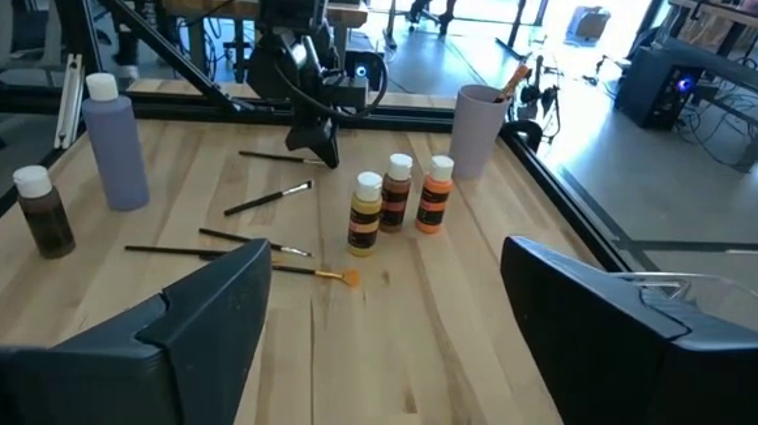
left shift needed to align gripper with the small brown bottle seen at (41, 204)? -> Yes
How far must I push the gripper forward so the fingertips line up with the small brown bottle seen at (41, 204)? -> Still 11.2 in.
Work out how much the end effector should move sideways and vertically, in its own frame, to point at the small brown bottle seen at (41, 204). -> Move the gripper 12.7 in left and 4.2 in down.
